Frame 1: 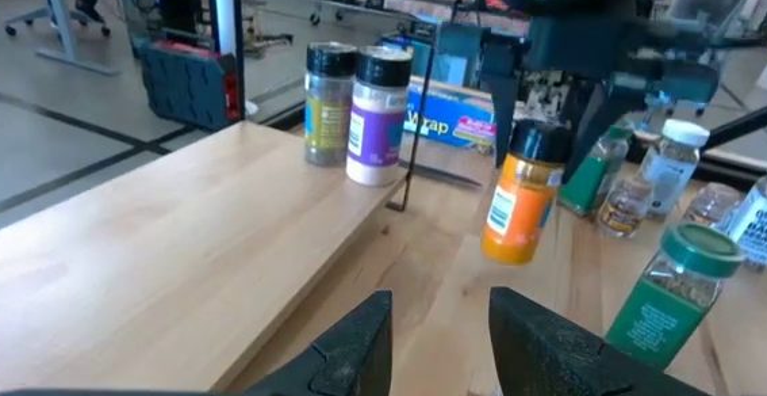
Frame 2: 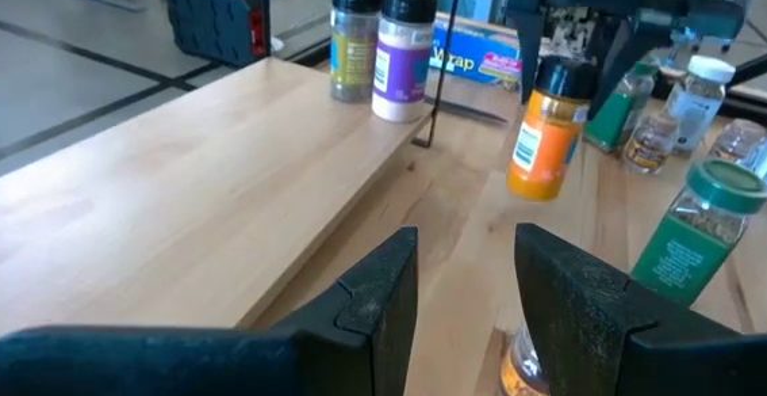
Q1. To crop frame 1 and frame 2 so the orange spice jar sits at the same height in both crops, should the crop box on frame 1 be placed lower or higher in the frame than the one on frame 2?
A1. lower

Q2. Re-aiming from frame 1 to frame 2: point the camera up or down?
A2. down

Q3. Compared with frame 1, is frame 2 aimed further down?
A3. yes

